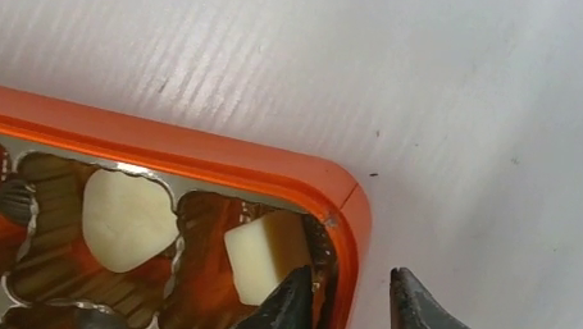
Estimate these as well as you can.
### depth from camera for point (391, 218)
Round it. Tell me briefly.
0.18 m or so.

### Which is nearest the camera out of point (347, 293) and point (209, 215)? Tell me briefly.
It looks like point (347, 293) is nearer.

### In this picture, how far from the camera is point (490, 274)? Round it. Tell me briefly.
Somewhere near 0.17 m.

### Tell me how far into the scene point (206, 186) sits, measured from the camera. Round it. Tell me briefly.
That's 0.14 m.

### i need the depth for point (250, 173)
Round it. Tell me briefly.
The depth is 0.14 m.

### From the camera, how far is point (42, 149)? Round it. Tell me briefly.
Its depth is about 0.14 m.

